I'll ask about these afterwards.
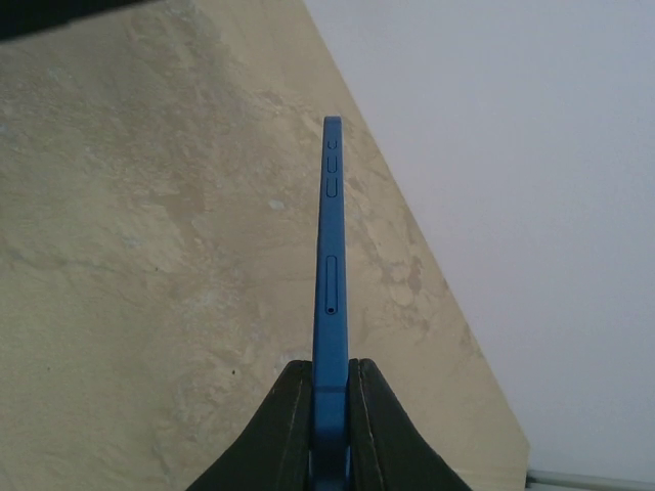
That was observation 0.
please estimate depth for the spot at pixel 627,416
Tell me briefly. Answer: Roughly 0.46 m from the viewpoint.
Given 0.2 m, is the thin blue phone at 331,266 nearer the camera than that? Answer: yes
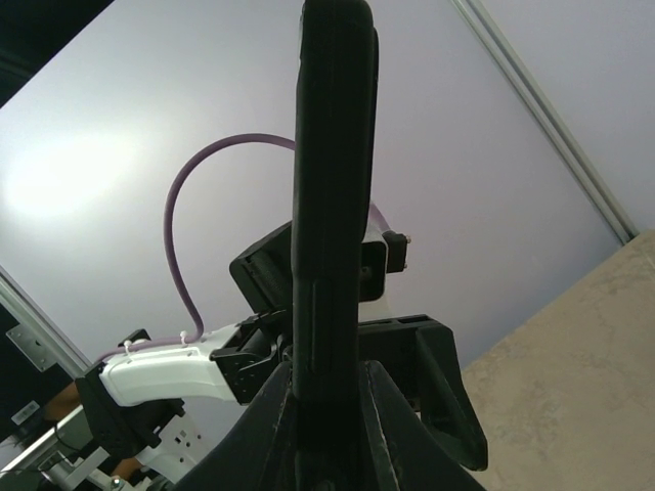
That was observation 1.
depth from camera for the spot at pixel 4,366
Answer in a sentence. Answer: I'd estimate 0.82 m.
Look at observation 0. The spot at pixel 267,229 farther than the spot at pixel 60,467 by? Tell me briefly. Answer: 0.12 m farther.
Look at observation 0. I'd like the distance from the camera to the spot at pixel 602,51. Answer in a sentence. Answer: I'd say 0.32 m.
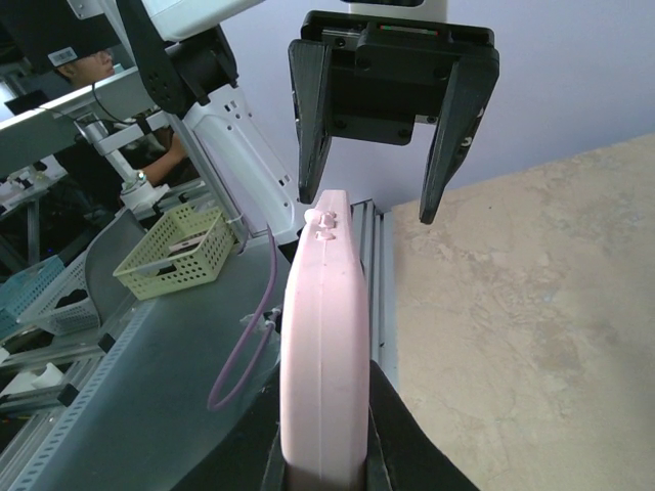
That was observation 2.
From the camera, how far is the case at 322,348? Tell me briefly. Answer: About 0.06 m from the camera.
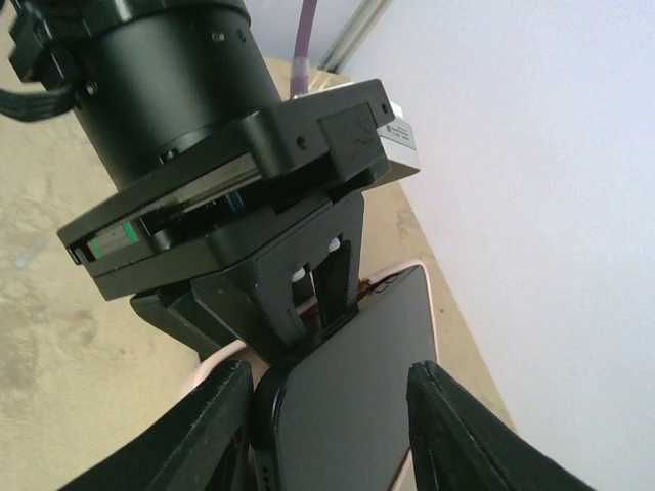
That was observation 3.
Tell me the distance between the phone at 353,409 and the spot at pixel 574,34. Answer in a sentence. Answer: I get 0.52 m.
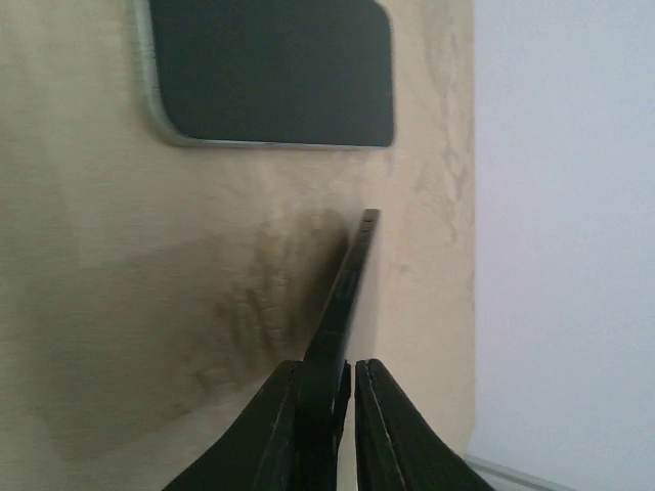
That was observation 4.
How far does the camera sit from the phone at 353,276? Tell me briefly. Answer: Estimated at 0.13 m.
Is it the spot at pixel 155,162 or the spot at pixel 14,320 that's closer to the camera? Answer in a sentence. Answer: Pretty sure it's the spot at pixel 14,320.
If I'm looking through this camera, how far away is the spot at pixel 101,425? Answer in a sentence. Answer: I'd estimate 0.10 m.
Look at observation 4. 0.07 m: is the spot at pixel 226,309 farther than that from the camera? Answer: yes
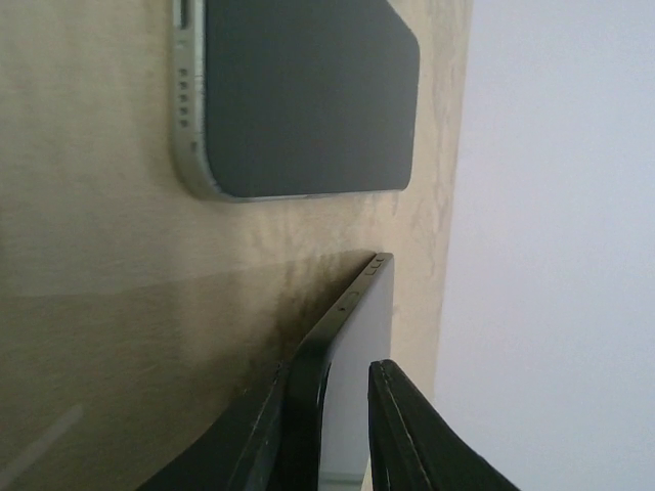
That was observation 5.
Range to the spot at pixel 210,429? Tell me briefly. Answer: Around 0.06 m.
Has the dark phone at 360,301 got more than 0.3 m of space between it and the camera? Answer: no
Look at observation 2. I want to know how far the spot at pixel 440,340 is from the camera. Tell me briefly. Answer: 0.48 m, roughly.
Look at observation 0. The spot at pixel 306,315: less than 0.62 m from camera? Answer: yes
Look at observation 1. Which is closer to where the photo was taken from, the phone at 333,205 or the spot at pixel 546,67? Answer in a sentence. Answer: It's the phone at 333,205.
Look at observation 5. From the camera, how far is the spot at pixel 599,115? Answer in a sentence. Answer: It's roughly 0.36 m from the lens.
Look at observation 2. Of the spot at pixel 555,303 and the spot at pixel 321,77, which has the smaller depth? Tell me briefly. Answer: The spot at pixel 321,77.
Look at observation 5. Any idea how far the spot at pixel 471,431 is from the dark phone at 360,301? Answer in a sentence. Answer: That's roughly 0.46 m.
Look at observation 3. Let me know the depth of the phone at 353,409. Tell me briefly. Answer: Looks like 0.12 m.
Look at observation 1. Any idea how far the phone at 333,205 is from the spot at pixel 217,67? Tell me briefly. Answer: Looks like 0.78 m.
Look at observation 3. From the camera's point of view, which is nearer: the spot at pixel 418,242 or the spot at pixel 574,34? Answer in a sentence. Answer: I'd say the spot at pixel 574,34.
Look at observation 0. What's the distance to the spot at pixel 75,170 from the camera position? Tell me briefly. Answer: 0.21 m, roughly.
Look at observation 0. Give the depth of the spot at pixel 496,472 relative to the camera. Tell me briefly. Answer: 0.47 m from the camera.
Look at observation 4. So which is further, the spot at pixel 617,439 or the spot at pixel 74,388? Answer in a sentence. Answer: It's the spot at pixel 617,439.
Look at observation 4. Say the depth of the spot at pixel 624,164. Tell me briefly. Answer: Approximately 0.37 m.
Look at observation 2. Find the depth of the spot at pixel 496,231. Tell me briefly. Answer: Roughly 0.60 m from the viewpoint.
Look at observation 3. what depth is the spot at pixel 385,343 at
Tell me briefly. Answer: Depth: 0.15 m.
